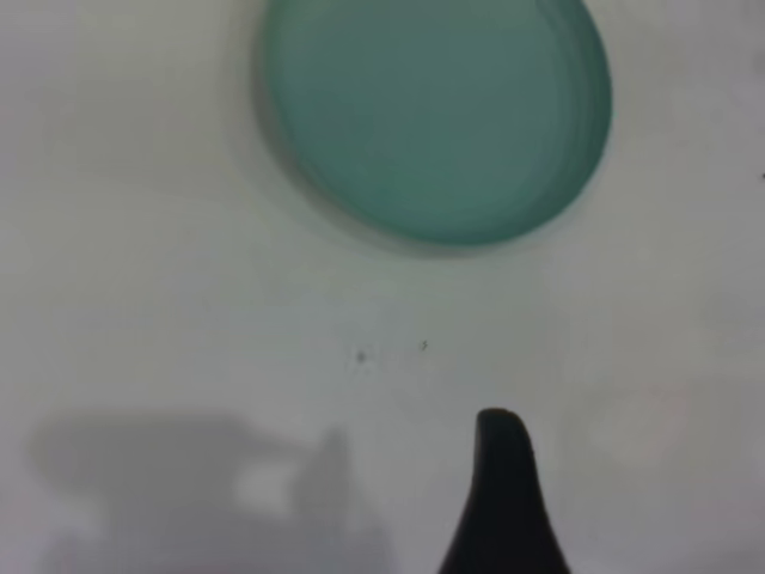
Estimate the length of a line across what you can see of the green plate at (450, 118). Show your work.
Actual span ≈ 18.6 cm
Edge pixels: (279, 122), (610, 122)
Apparent span = 610 - 279 = 331 px
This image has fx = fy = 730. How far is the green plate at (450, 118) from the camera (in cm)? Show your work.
Distance from the camera = focal length · actual span / apparent span = 730 · 18.6 / 331 = 41.0 cm
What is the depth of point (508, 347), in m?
0.396
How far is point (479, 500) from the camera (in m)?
0.096
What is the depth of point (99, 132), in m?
0.364
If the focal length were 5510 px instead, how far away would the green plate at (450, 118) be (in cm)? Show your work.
Distance from the camera = focal length · actual span / apparent span = 5510 · 18.6 / 331 = 309.6 cm
